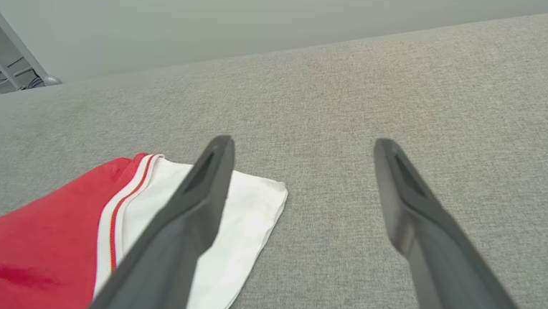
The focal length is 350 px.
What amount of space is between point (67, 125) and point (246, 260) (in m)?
0.298

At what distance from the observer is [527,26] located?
0.361 metres

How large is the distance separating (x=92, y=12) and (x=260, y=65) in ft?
1.514

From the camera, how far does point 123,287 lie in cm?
6.3

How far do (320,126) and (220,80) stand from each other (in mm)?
160

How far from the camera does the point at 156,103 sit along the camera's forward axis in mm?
398

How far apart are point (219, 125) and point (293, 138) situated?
7.9 cm

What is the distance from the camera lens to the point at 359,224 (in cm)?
23.6

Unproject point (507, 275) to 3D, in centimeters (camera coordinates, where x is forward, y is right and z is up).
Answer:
(19.5, 12.9, -6.7)

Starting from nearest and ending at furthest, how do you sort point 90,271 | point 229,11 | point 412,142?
point 90,271, point 412,142, point 229,11

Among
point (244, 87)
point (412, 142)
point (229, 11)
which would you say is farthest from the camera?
point (229, 11)

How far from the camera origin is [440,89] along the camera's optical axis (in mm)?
308

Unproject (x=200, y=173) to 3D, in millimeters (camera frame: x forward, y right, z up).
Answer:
(90, -18, -5)

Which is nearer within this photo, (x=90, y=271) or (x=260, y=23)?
(x=90, y=271)

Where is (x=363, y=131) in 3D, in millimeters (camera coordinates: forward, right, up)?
(291, 75, 20)

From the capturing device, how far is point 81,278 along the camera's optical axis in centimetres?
24.2

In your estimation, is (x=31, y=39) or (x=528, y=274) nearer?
(x=528, y=274)

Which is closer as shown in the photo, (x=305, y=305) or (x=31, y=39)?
(x=305, y=305)

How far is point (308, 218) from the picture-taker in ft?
0.815

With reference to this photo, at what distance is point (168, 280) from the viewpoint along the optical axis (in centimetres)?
6.8

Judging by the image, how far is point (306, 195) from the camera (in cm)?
26.1

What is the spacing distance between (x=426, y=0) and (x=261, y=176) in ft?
1.530
